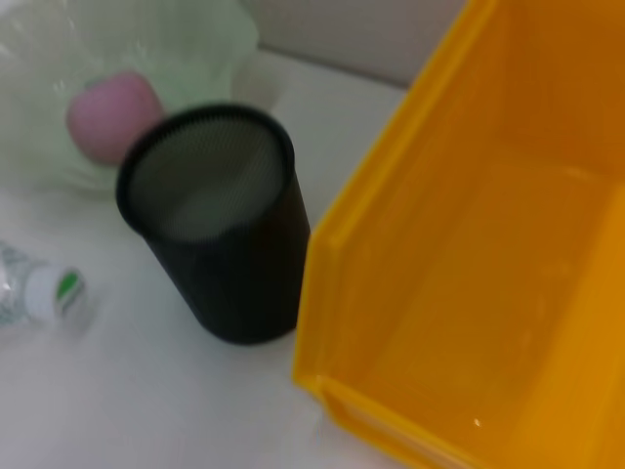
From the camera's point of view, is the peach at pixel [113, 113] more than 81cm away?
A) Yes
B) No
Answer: B)
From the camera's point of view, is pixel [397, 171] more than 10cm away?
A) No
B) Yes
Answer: B)
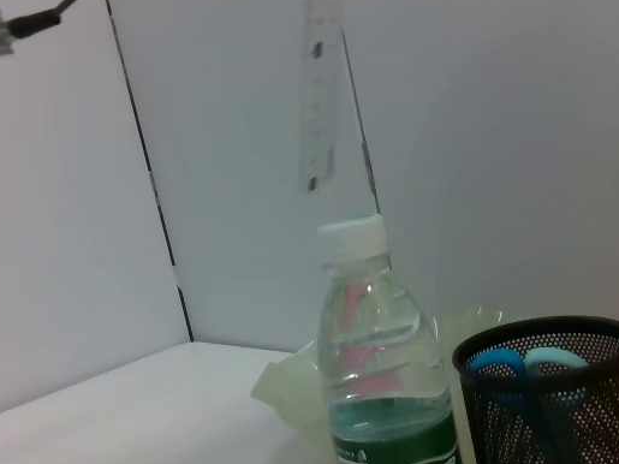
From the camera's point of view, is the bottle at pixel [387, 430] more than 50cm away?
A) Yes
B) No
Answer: B)
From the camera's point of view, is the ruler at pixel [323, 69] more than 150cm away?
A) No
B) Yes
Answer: A)
